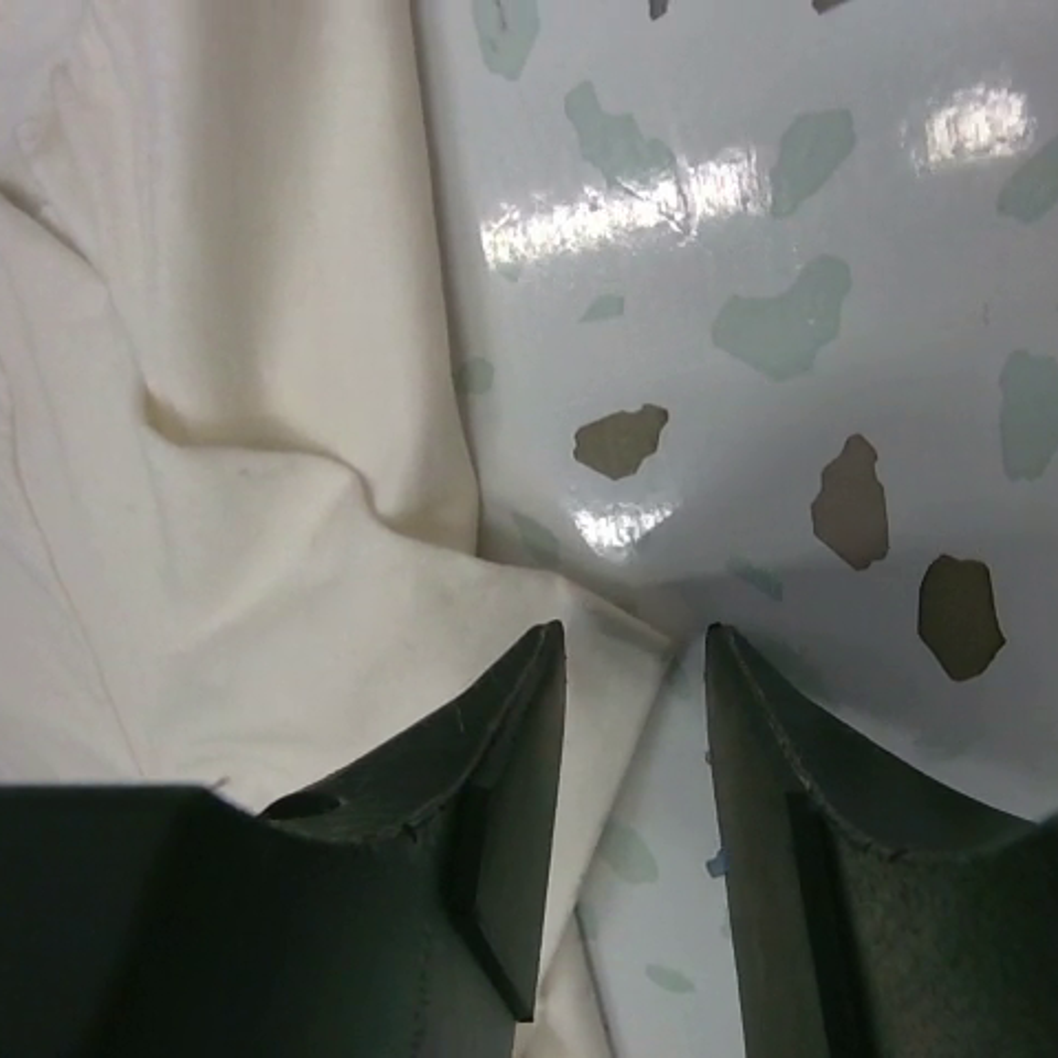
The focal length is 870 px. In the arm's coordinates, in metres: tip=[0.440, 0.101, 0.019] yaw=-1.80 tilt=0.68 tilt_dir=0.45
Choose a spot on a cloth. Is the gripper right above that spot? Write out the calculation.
Cloth: at (199, 571)
Where the gripper would land: (653, 628)
Error right in the picture: about -0.106 m
Error up in the picture: about -0.004 m
Picture right, in the arm's axes = (cos(yaw), sin(yaw)) = (cos(-1.80), sin(-1.80)) = (-0.227, -0.974)
Picture up, in the arm's axes = (-sin(yaw), cos(yaw)) = (0.974, -0.227)
Move = error right * picture right + error up * picture up = -0.106 * (-0.227, -0.974) + (-0.004) * (0.974, -0.227) = (0.020, 0.104) m
Target = tip + move = (0.440, 0.101) + (0.020, 0.104) = (0.460, 0.205) m
Length of the move = sqrt(0.020^2 + 0.104^2) = 0.106 m
Lined up (within 0.02 m)? 0.106 >= 0.02, so no
